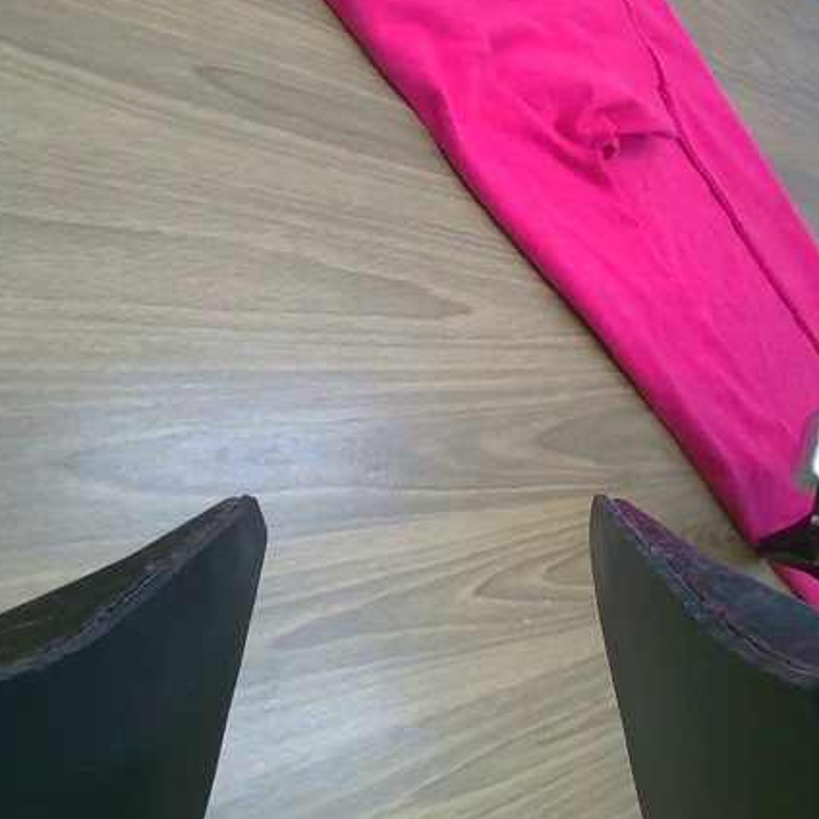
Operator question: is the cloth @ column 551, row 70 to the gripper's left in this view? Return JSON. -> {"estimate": false}
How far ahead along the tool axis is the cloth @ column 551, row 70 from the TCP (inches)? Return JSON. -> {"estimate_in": 12.5}
